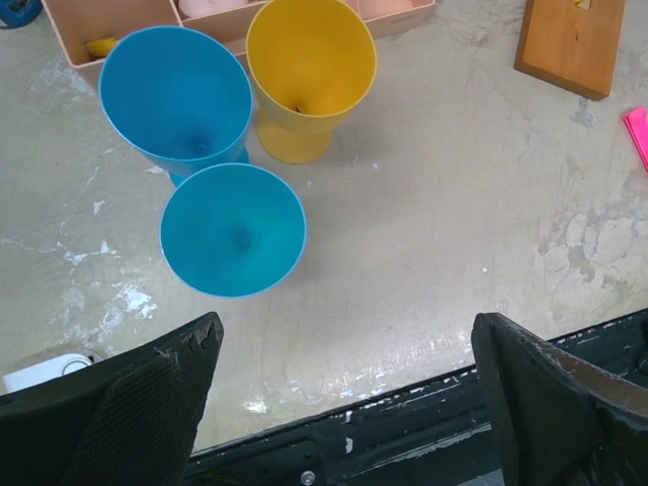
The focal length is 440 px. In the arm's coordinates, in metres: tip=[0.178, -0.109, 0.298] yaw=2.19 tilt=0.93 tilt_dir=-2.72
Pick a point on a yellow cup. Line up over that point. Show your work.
Yellow cup: at (311, 48)
Where the gripper would land: (295, 294)
Error right in the picture ~ 0.000 m
Error up in the picture ~ 0.190 m
Picture right, in the arm's axes = (cos(yaw), sin(yaw)) = (cos(2.19), sin(2.19)) = (-0.580, 0.814)
Picture up, in the arm's axes = (-sin(yaw), cos(yaw)) = (-0.814, -0.580)
Move = error right * picture right + error up * picture up = 0.000 * (-0.580, 0.814) + 0.190 * (-0.814, -0.580) = (-0.155, -0.110) m
New position = tip + move = (0.178, -0.109) + (-0.155, -0.110) = (0.023, -0.219) m
Length of the move = sqrt((-0.155)**2 + (-0.110)**2) = 0.190 m
Lined up before the move (within 0.02 m)? 0.190 >= 0.02, so no
